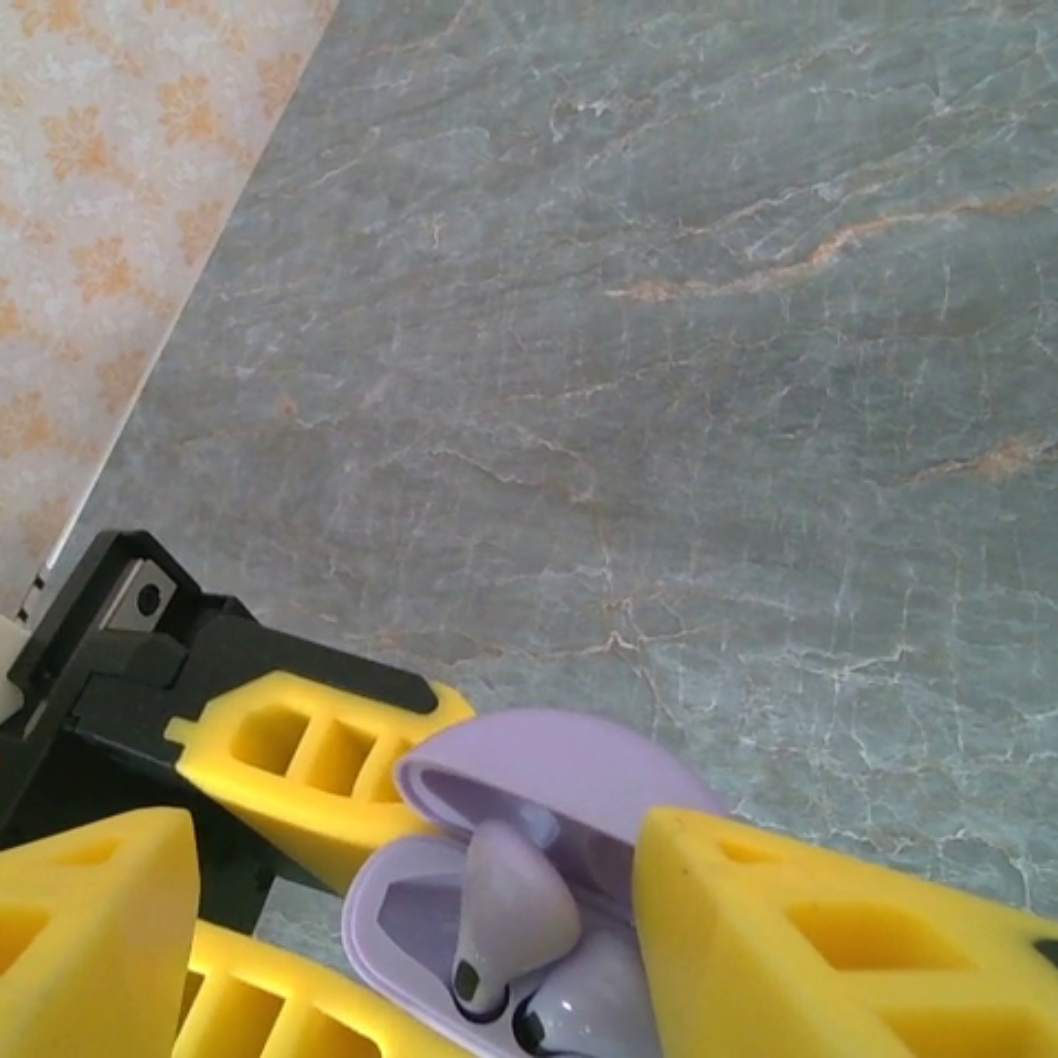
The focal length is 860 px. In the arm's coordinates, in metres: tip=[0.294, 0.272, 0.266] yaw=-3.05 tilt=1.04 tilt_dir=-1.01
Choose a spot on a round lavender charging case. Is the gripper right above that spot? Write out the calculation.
Round lavender charging case: pixel (576, 781)
Spot straight below the gripper: (489, 852)
Gap right in the image ≈ 0.012 m
Gap up in the image ≈ 0.007 m
Image right, in the arm's axes = (cos(yaw), sin(yaw)) = (cos(-3.05), sin(-3.05)) = (-0.996, -0.091)
Image up, in the arm's axes = (-sin(yaw), cos(yaw)) = (0.091, -0.996)
Move = gap right × image right + gap up × image up = 0.012 × (-0.996, -0.091) + 0.007 × (0.091, -0.996) = (-0.011, -0.008) m
Target = tip + move = (0.294, 0.272) + (-0.011, -0.008) = (0.283, 0.264) m
Length of the move = √((-0.011)² + (-0.008)²) = 0.014 m
Lined up (within 0.02 m)? 0.014 < 0.02, so yes
